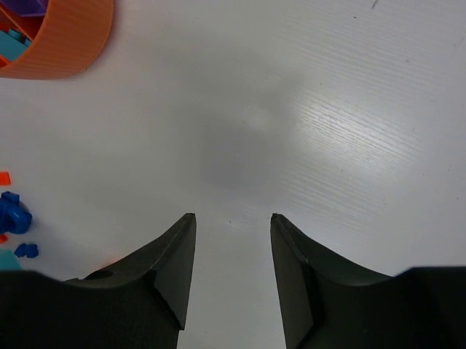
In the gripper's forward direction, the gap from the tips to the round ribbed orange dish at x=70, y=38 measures 14.7 cm.
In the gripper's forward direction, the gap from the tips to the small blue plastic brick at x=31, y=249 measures 8.7 cm.
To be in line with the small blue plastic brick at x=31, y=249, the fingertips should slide 25.6 cm left.
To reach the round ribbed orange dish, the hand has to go left.
